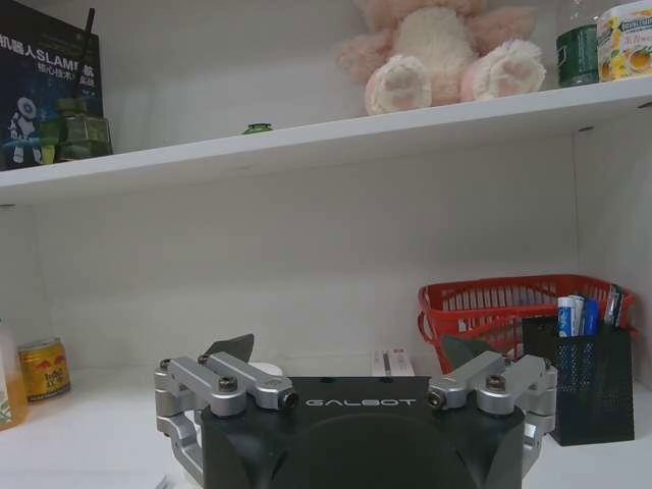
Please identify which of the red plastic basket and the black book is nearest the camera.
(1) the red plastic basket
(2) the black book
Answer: (1)
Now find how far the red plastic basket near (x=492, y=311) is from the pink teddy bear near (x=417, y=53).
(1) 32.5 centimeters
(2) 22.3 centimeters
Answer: (1)
